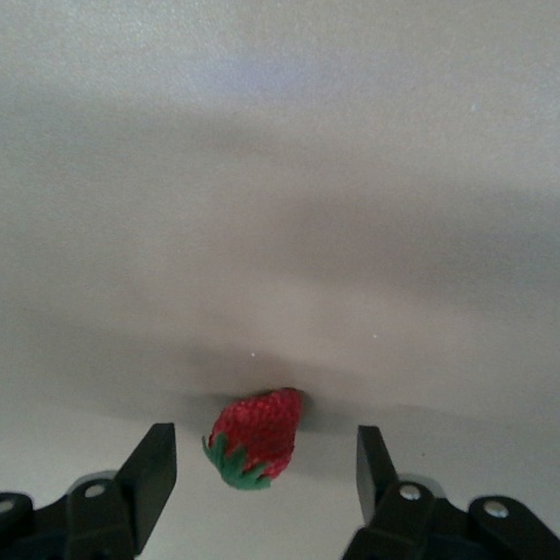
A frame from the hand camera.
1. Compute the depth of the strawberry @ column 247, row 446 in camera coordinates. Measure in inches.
Approximately 6.2 inches.
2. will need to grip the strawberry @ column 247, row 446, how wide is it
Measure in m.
Approximately 0.030 meters.
